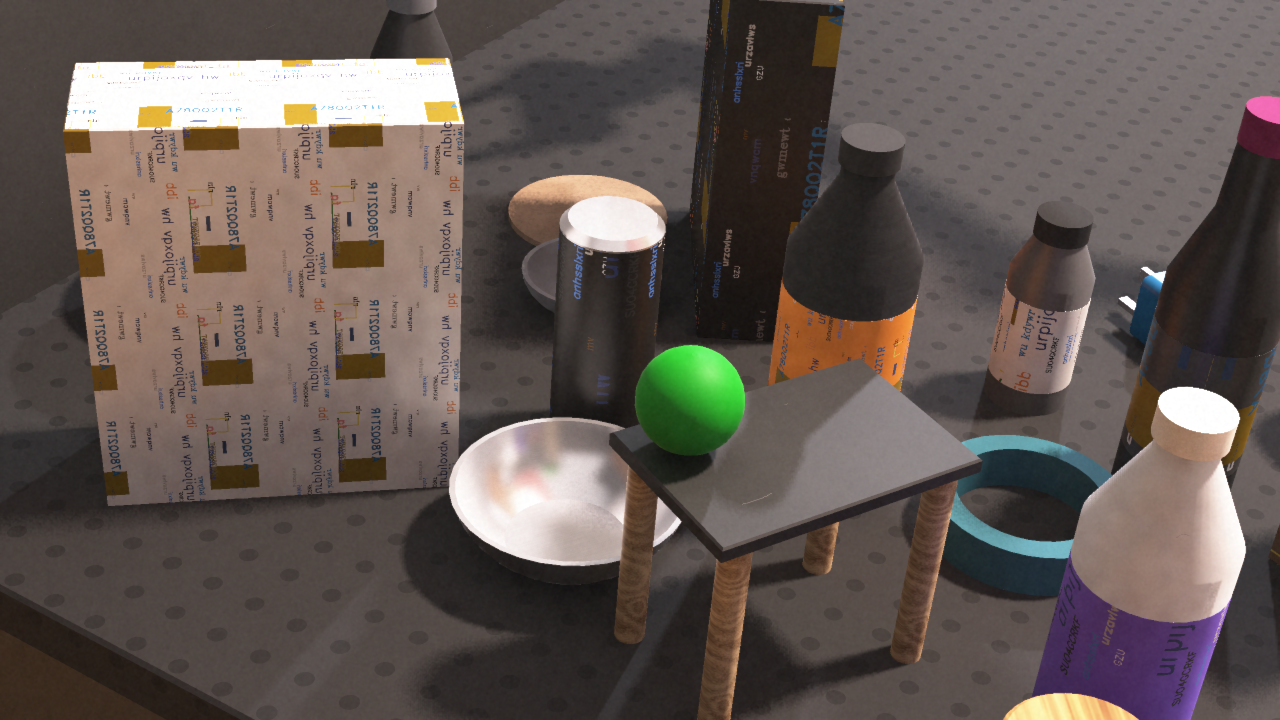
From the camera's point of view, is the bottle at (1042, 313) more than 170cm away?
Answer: no
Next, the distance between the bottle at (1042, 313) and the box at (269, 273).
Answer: 41.6cm
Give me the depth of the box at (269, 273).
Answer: 82.6cm
